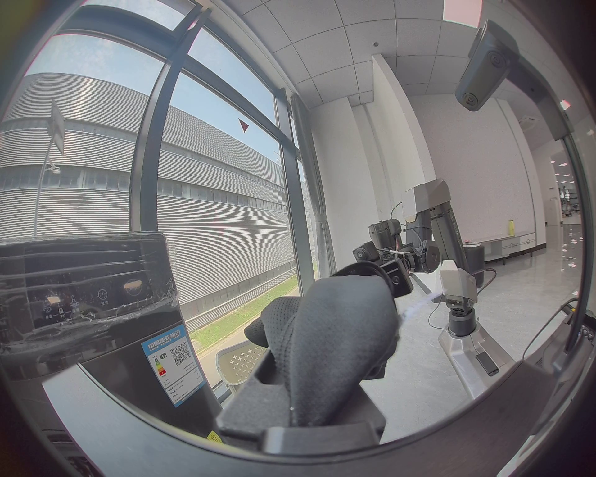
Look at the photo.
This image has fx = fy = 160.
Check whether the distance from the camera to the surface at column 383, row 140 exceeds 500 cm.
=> No
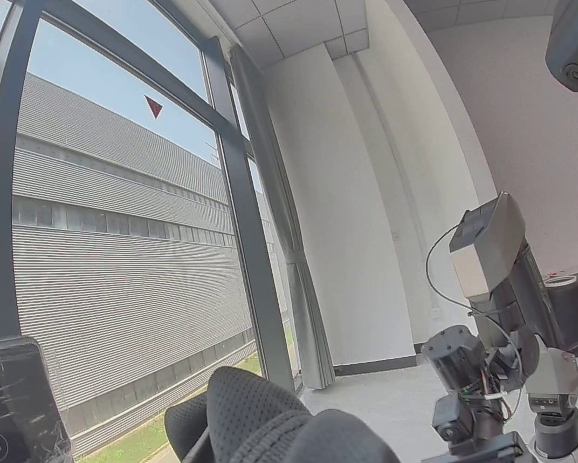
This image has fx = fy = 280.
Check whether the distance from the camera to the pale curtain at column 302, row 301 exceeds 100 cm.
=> Yes
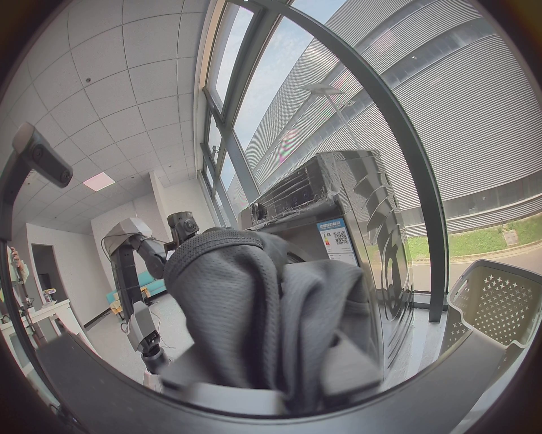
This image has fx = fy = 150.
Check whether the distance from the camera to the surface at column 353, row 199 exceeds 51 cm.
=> No
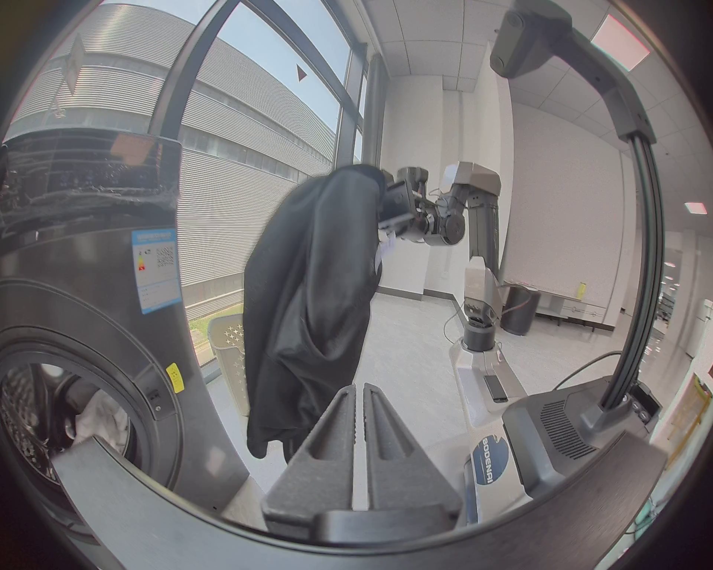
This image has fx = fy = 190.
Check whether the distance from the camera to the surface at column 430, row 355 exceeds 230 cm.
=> No
